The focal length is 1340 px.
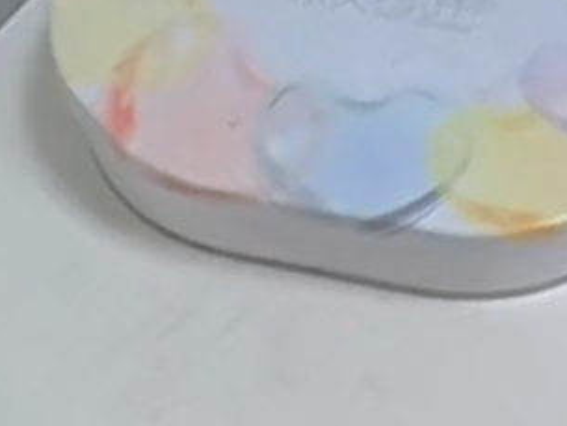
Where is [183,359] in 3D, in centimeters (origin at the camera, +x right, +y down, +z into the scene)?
(-5.3, 7.8, 71.7)

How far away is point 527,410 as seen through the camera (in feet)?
2.184

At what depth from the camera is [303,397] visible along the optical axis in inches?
27.14

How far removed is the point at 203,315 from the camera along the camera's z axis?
0.726 meters

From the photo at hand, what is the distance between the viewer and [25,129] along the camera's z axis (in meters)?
0.791

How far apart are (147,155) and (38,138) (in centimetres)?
11.8

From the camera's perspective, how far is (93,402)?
0.714m

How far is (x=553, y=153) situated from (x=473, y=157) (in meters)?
0.042

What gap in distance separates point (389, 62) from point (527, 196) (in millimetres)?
108

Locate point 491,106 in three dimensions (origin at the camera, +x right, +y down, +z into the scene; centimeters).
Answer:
(10.9, -5.5, 69.3)

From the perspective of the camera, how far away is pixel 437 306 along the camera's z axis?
0.700m

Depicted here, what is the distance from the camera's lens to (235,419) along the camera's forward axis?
0.694m

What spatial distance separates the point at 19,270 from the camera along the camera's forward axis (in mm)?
753

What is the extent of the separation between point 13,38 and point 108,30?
0.370 ft

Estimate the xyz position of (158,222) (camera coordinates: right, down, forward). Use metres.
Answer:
(-0.069, 0.005, 0.755)

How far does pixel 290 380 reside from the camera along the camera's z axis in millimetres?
695

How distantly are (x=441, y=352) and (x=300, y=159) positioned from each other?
12.3cm
